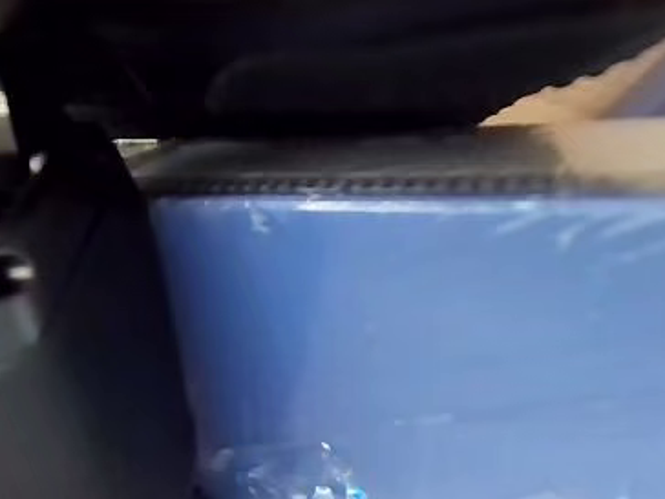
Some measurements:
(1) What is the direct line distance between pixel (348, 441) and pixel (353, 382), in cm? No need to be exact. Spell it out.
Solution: One centimetre
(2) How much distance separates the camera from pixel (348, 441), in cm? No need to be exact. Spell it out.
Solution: Seven centimetres
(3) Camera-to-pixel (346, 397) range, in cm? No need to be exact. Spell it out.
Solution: Seven centimetres
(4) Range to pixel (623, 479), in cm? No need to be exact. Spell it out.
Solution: Seven centimetres
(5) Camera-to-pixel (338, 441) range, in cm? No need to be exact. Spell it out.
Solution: Eight centimetres
